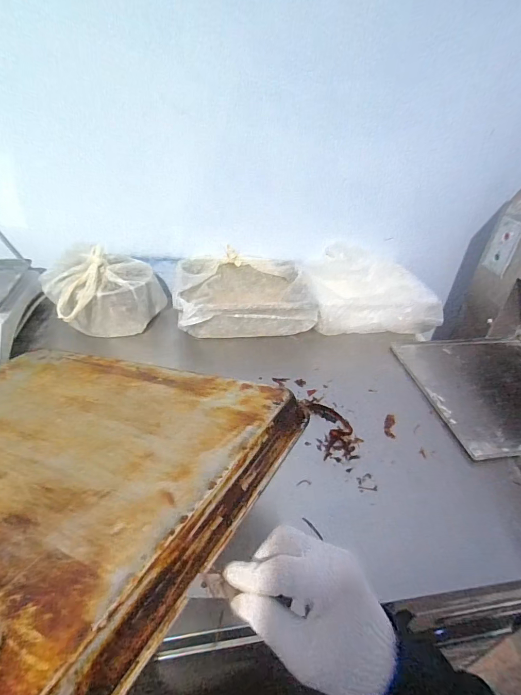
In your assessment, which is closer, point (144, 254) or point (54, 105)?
point (54, 105)

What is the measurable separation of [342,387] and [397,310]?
0.884 ft

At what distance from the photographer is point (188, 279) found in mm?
961

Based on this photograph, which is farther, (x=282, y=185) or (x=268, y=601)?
(x=282, y=185)

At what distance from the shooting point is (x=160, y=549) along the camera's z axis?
0.912ft

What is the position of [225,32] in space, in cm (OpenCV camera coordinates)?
(-6.7, -62.3, 75.4)

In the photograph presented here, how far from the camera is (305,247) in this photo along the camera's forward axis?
3.360ft

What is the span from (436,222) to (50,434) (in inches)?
42.90

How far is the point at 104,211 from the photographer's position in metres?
0.937

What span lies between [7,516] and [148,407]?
0.583ft

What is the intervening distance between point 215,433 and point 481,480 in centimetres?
47.5

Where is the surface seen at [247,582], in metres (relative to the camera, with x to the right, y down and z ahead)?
(-0.010, 0.182, 0.282)

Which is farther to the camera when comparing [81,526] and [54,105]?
[54,105]

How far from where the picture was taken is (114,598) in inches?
9.79

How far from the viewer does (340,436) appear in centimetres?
65.4

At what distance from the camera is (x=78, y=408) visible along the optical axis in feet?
1.614

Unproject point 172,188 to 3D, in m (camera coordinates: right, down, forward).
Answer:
(-0.214, -0.389, 0.926)

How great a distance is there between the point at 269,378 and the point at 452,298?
754 millimetres

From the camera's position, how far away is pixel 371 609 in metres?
0.286

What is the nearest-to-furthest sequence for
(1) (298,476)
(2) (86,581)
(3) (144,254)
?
(2) (86,581), (1) (298,476), (3) (144,254)

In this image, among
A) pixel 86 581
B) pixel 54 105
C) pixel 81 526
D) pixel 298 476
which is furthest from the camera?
pixel 54 105

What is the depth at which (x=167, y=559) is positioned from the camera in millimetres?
278

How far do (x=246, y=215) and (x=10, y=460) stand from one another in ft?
2.543
